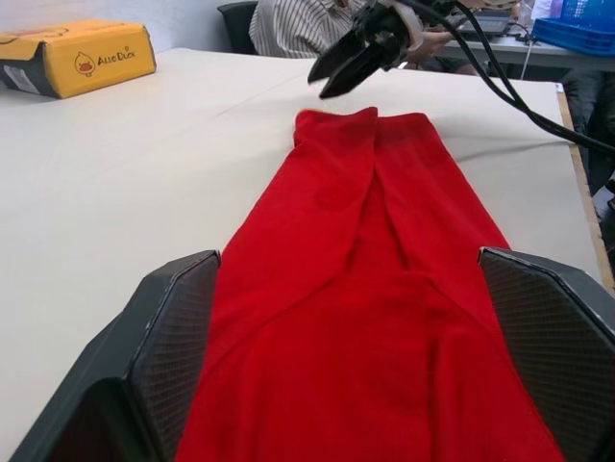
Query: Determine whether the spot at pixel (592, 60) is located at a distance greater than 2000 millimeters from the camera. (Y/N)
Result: N
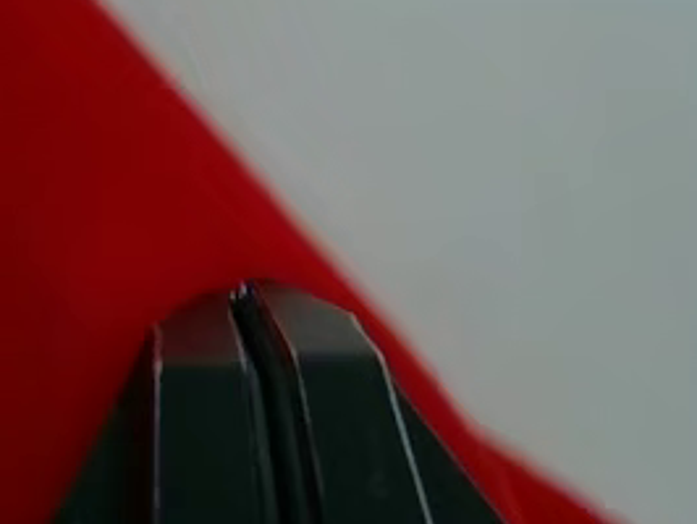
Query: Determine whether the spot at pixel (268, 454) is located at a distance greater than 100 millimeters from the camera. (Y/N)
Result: N
